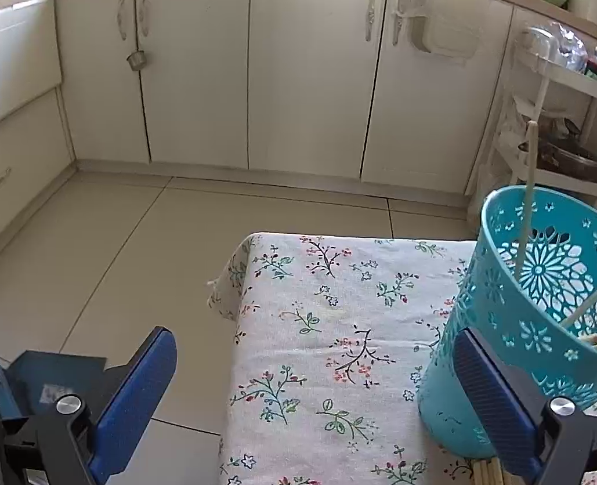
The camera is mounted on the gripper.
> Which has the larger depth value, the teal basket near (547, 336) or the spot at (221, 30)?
The spot at (221, 30) lies farther out.
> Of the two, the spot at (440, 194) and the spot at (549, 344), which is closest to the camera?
It's the spot at (549, 344).
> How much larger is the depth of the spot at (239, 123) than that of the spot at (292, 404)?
The spot at (239, 123) is 82.7cm farther back.
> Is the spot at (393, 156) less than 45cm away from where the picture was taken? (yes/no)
no
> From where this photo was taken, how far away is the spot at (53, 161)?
Looks like 108.1cm.
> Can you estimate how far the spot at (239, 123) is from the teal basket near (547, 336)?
roughly 107.4cm
